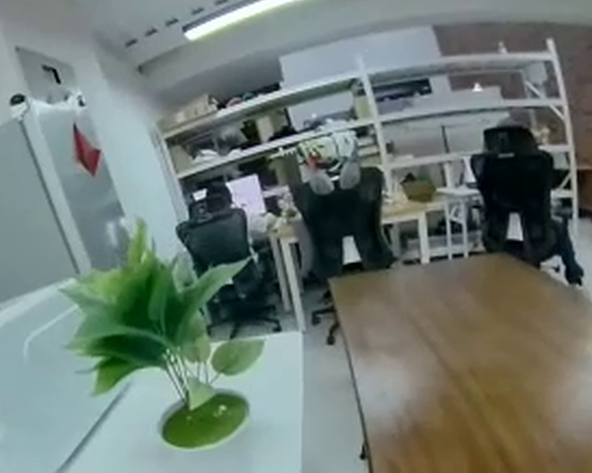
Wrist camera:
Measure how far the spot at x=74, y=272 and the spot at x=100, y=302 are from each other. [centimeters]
67
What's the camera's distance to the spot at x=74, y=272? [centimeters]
76
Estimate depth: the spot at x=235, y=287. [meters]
2.50
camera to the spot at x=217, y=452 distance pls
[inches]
14
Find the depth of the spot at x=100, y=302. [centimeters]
25
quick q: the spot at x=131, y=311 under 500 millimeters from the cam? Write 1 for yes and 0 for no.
1
